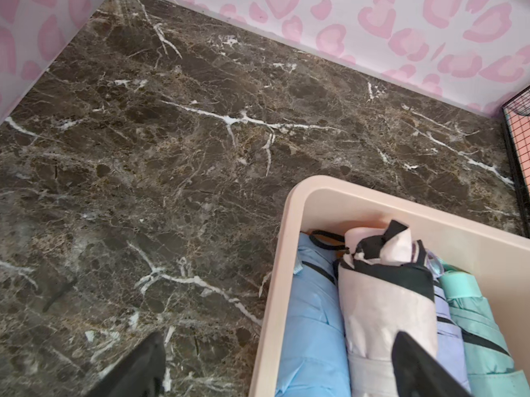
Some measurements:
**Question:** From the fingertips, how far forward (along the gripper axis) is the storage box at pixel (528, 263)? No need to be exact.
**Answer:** 14 cm from the fingertips.

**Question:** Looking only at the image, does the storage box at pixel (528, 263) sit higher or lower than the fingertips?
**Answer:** The storage box at pixel (528, 263) is higher in the image.

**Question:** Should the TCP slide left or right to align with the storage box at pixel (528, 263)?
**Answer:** Should be right.

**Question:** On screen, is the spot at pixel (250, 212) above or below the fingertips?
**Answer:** The spot at pixel (250, 212) appears above the fingertips in the image.

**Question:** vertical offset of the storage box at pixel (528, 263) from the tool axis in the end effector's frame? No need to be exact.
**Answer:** Go 9 cm down.

